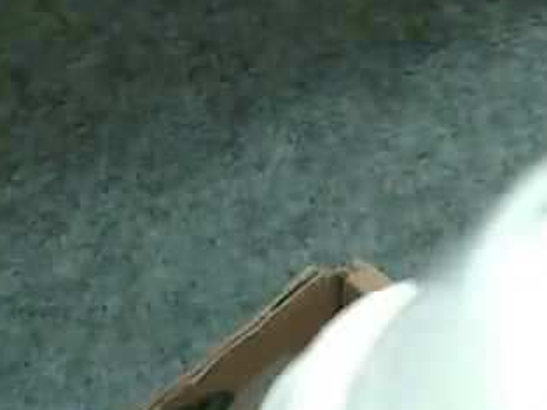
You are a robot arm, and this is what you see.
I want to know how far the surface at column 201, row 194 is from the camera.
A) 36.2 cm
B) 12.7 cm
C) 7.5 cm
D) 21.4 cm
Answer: D) 21.4 cm
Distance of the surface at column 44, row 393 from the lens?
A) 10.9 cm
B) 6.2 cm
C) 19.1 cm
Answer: C) 19.1 cm
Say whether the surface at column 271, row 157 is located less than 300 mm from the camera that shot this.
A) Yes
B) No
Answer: A) Yes
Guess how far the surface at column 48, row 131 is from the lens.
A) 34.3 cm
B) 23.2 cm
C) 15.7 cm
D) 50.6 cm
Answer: B) 23.2 cm
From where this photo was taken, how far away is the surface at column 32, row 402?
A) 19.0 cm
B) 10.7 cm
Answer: A) 19.0 cm
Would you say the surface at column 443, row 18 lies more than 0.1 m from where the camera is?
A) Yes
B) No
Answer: A) Yes
